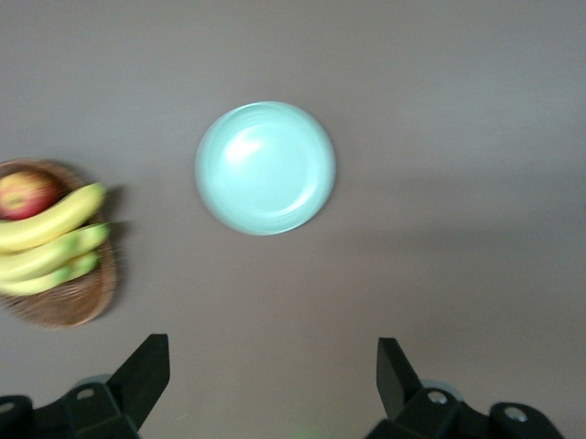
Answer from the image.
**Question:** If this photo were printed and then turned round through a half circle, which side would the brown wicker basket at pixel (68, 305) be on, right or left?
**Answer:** right

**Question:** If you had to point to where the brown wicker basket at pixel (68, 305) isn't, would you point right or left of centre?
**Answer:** right

